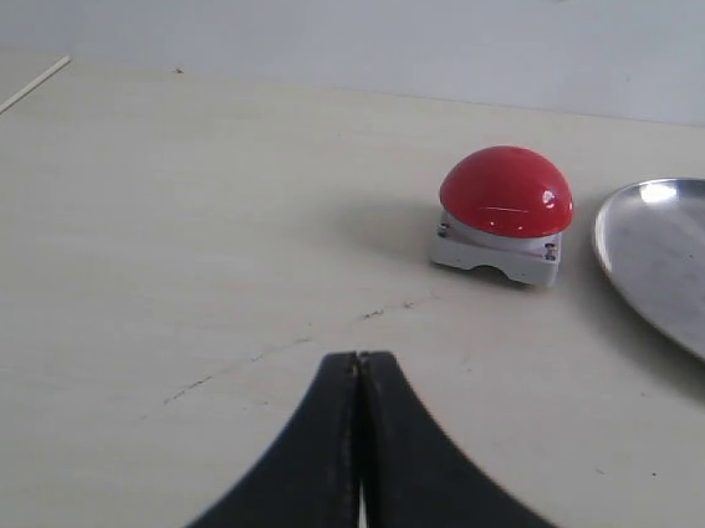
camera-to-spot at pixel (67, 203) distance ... 0.449 meters
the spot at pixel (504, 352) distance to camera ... 0.363 meters
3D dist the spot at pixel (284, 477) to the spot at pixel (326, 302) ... 0.309 meters
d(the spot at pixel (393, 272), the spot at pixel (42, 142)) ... 0.325 meters
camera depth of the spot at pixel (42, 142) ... 0.515 meters
